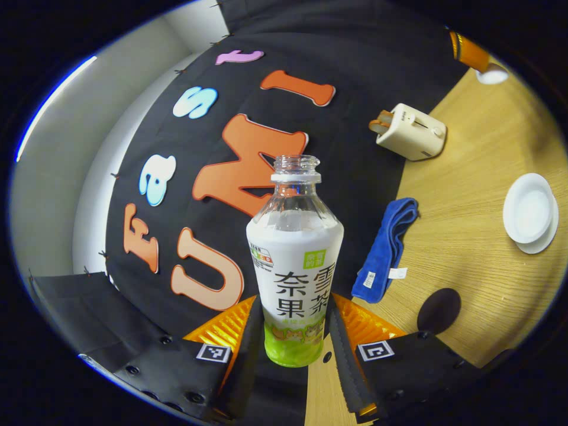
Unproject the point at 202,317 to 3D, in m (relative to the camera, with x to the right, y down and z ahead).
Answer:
(-0.351, 0.494, 0.629)

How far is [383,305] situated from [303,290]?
1.463ft

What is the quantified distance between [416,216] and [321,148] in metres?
0.40

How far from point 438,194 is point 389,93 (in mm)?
566

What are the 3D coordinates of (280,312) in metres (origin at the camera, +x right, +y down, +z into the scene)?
(-0.003, 0.073, 0.107)

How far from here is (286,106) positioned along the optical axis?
2.066 feet

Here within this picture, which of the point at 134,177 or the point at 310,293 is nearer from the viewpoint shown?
the point at 310,293

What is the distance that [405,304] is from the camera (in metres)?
0.31

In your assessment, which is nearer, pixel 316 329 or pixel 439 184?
pixel 316 329

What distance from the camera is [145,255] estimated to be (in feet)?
2.29

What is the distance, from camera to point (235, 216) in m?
0.62

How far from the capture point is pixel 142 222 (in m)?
0.71

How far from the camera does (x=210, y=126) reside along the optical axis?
67.1 cm

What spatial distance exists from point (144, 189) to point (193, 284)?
0.56 metres

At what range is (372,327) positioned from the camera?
8.1cm

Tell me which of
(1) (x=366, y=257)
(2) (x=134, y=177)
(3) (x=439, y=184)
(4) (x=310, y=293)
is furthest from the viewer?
(2) (x=134, y=177)

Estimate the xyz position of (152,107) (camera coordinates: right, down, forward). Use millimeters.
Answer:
(-824, -749, 783)

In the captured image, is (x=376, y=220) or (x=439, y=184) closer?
(x=439, y=184)

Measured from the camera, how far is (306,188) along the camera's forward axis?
10.2cm

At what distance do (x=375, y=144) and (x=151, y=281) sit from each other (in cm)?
116.4

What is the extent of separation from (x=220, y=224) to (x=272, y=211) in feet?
1.86

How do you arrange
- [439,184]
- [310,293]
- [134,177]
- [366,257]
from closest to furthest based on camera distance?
[310,293] < [439,184] < [366,257] < [134,177]

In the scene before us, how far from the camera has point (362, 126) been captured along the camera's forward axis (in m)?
0.60
